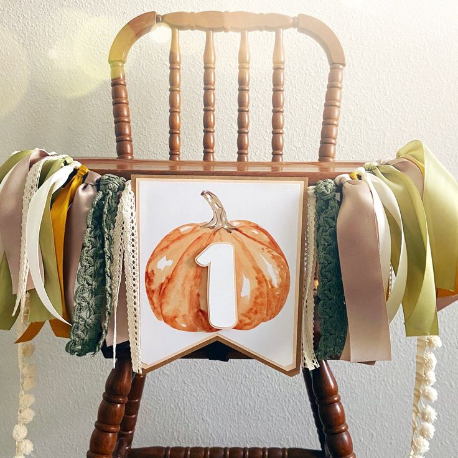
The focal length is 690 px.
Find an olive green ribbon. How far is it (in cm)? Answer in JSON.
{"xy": [415, 252], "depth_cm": 77.7}
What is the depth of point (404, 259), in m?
0.766
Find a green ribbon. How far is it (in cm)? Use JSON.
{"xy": [330, 274], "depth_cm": 78.2}
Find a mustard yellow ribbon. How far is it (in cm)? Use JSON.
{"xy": [58, 251], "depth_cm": 78.7}
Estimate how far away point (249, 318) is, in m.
0.808
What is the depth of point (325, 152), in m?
1.008
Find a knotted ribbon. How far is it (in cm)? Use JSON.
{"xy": [363, 272], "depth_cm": 76.0}
